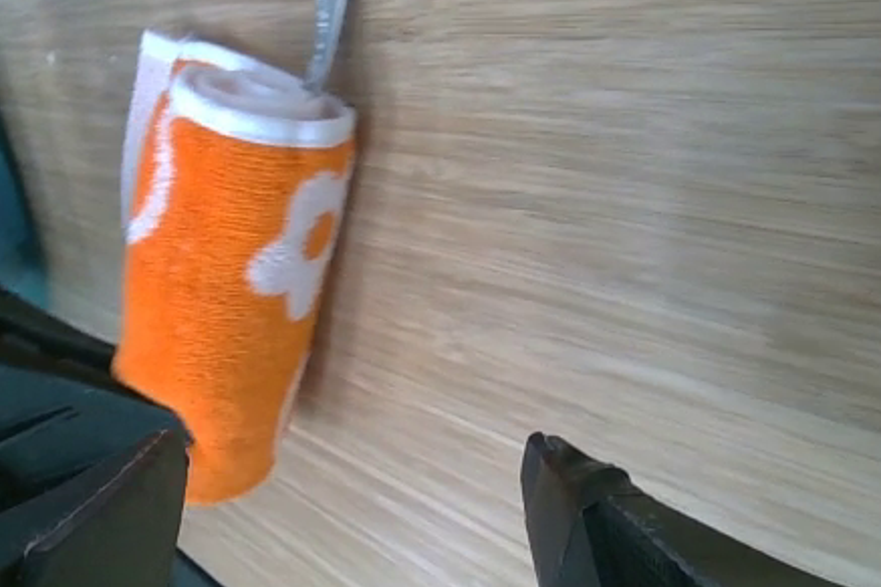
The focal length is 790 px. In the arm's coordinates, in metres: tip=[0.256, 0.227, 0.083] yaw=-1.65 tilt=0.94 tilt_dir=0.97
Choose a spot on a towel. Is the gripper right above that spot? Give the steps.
Towel: pixel (238, 156)
Spot straight below the gripper: (577, 349)
Gap right in the picture ~ -0.074 m
Gap up in the picture ~ 0.039 m
Picture right, in the arm's axes = (cos(yaw), sin(yaw)) = (cos(-1.65), sin(-1.65)) = (-0.079, -0.997)
Picture up, in the arm's axes = (-sin(yaw), cos(yaw)) = (0.997, -0.079)
Move = gap right * picture right + gap up * picture up = -0.074 * (-0.079, -0.997) + 0.039 * (0.997, -0.079) = (0.045, 0.071) m
New position = tip + move = (0.256, 0.227) + (0.045, 0.071) = (0.301, 0.298) m
Length of the move = sqrt(0.045**2 + 0.071**2) = 0.084 m
Lined up (within 0.02 m)? 0.084 >= 0.02, so no
